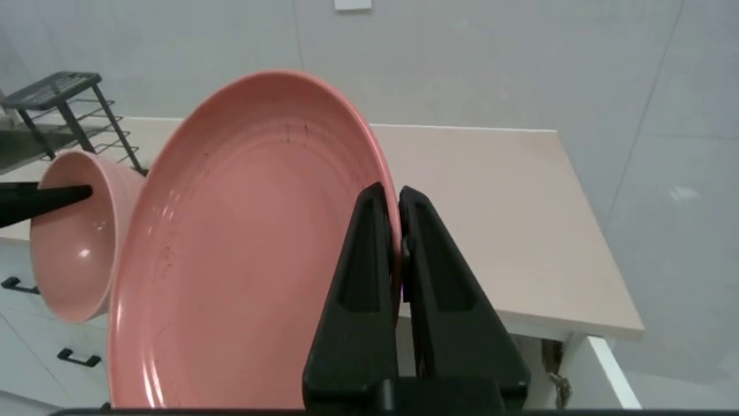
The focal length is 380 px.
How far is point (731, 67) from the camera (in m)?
0.74
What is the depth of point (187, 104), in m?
1.08
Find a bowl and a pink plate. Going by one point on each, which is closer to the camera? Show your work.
Bowl: at (71, 236), depth ≈ 36.6 cm
Pink plate: at (241, 254), depth ≈ 17.5 cm
Comparison: 17.5 < 36.6
Answer: pink plate
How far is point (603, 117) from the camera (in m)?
0.84
